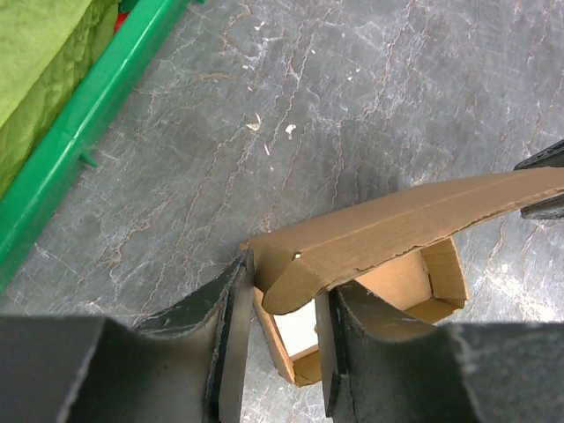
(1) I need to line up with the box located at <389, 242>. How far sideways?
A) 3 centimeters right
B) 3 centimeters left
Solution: A)
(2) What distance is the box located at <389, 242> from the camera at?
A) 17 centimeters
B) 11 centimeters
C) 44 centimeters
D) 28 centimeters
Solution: B)
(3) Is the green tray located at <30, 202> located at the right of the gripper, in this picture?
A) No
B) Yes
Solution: A)
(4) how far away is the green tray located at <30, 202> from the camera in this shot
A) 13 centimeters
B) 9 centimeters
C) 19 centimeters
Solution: A)
